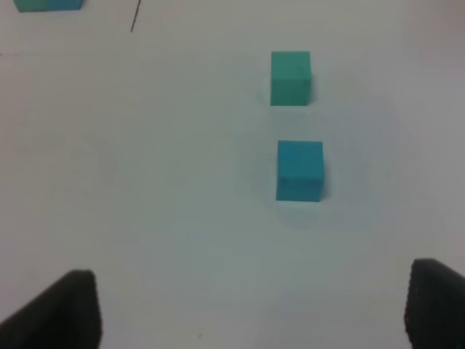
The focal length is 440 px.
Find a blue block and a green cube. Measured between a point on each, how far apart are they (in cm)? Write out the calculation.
Blue block: at (301, 163), depth ≈ 38.2 cm
Green cube: at (291, 70), depth ≈ 44.9 cm
Gap in the image plane ≈ 9.6 cm
Depth gap = 44.9 − 38.2 = 6.7 cm
Straight-line distance = √(gap in the image plane² + depth gap²) = √(9.6² + 6.7²) = 11.7 cm
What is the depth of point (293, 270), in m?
0.36
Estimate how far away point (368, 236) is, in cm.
38.0
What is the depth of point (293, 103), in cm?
47.1
